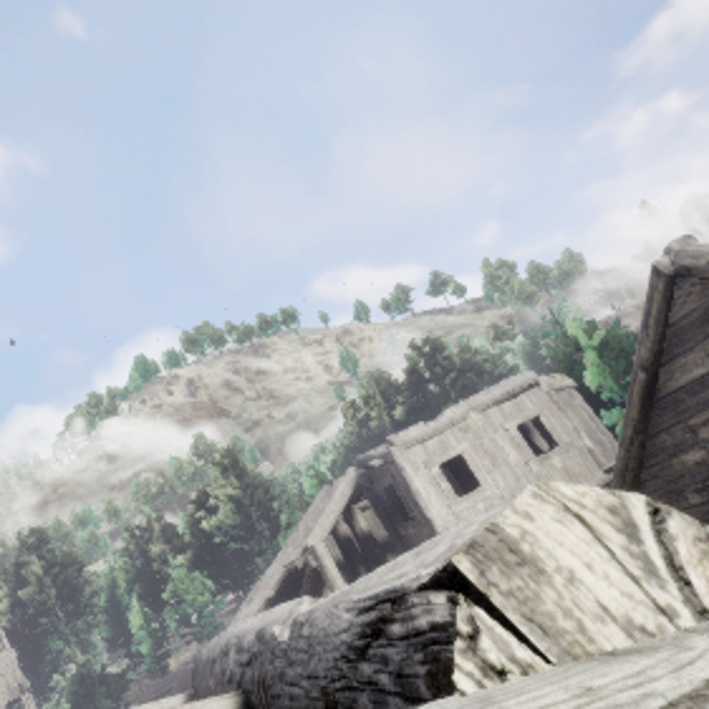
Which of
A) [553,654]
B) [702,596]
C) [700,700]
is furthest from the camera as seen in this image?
[702,596]

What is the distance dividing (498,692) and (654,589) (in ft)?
1.00

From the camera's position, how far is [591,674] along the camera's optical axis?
1.13 m

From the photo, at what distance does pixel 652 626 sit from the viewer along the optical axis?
1241 mm

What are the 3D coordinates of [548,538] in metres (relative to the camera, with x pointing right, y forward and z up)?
(0.27, 1.25, -0.28)

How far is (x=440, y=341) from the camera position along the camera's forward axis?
257 ft

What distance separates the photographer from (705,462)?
11251mm

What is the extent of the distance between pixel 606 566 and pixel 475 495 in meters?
19.2

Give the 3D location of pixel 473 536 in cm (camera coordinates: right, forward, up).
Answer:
(16, 124, -27)

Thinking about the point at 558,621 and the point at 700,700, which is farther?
the point at 558,621

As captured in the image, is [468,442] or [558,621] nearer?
[558,621]

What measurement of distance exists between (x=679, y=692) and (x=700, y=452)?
10965 millimetres

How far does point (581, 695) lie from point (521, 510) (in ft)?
0.89

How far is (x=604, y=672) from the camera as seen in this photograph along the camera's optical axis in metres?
1.13

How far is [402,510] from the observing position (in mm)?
21217

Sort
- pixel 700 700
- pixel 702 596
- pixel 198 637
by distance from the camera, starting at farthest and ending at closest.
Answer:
pixel 198 637 > pixel 702 596 > pixel 700 700

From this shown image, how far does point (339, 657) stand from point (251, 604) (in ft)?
70.7

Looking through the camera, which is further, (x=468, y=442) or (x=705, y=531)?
(x=468, y=442)

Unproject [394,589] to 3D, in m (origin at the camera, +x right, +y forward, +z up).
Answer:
(0.06, 1.40, -0.40)

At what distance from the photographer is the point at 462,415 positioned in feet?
68.6

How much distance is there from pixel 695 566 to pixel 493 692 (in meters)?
0.39

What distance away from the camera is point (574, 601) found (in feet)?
4.00

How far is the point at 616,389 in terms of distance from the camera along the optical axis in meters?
26.1
